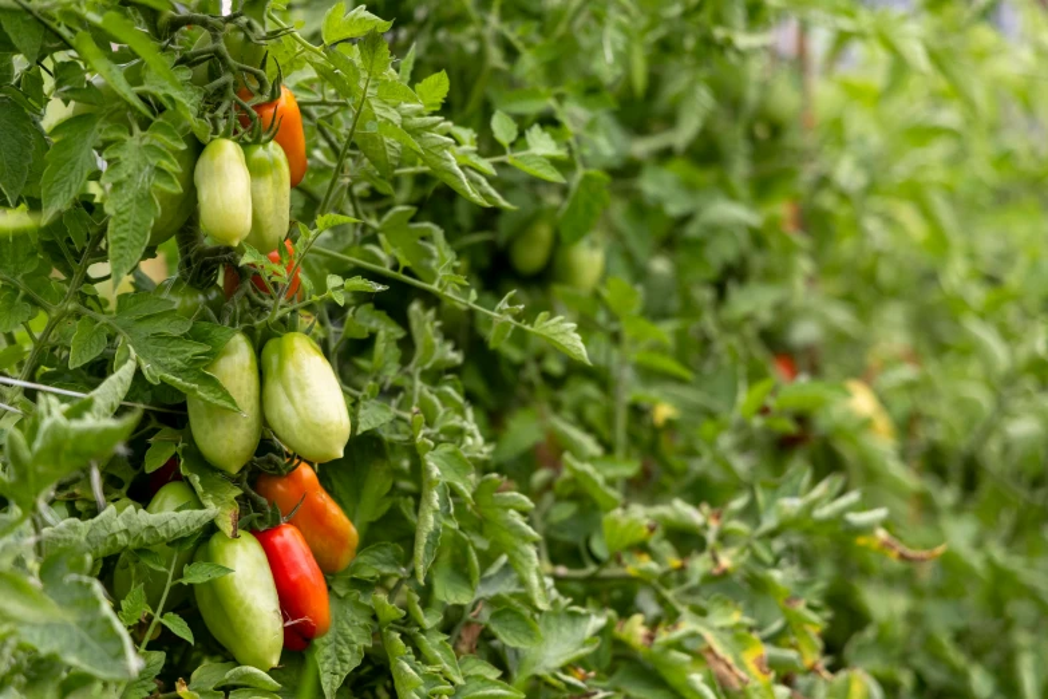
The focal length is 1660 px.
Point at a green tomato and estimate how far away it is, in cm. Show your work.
Pixel: (241, 600)
Endpoints: (221, 532), (263, 670)
Apparent size = sqrt((263 - 221)^2 + (670 - 532)^2) = 144 px
True size ≈ 7.3 cm
Depth = focal length * true size / apparent size = 1660 * 7.3 / 144 = 84.2 cm
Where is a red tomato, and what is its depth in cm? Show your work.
Pixel: (296, 585)
Endpoints: (280, 525), (308, 644)
Apparent size = sqrt((308 - 280)^2 + (644 - 525)^2) = 122 px
True size ≈ 6.4 cm
Depth = focal length * true size / apparent size = 1660 * 6.4 / 122 = 87.1 cm
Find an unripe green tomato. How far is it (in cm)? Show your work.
Pixel: (222, 422)
Endpoints: (221, 469), (241, 332)
Apparent size = sqrt((241 - 221)^2 + (469 - 332)^2) = 138 px
True size ≈ 7.0 cm
Depth = focal length * true size / apparent size = 1660 * 7.0 / 138 = 84.2 cm
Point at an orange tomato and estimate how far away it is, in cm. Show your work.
Pixel: (313, 516)
Endpoints: (264, 473), (350, 561)
Apparent size = sqrt((350 - 264)^2 + (561 - 473)^2) = 123 px
True size ≈ 6.7 cm
Depth = focal length * true size / apparent size = 1660 * 6.7 / 123 = 90.4 cm
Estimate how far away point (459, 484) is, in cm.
92.5
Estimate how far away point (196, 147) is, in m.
0.845
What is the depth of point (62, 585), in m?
0.737
